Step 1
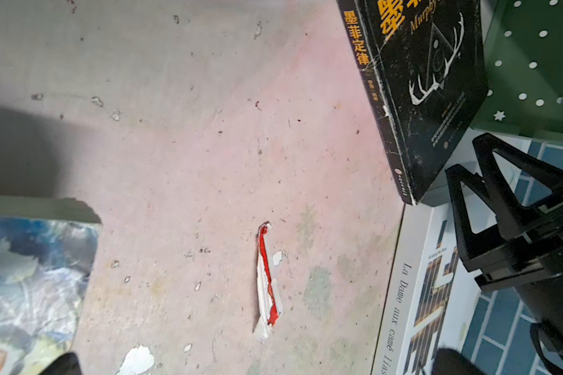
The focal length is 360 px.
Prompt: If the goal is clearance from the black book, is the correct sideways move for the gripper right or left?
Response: left

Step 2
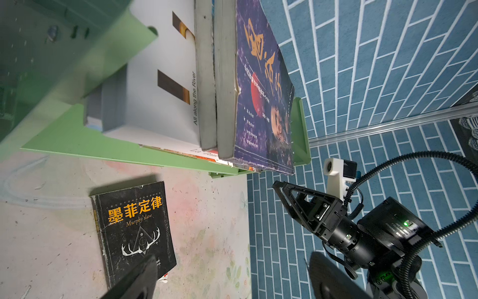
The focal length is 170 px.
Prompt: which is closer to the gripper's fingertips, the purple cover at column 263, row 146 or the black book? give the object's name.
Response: purple cover

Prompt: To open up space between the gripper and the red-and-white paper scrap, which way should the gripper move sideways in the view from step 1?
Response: left

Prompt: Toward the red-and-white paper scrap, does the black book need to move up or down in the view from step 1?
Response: down

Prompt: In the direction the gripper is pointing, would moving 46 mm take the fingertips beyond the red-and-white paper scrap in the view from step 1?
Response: Nope.

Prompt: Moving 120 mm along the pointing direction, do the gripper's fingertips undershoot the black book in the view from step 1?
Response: Yep.

